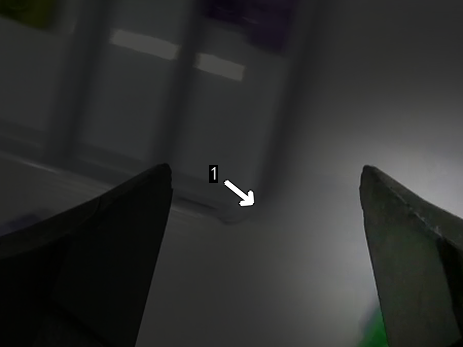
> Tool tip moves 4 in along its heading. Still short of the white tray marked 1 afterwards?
No
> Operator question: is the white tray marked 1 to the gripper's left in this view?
Yes
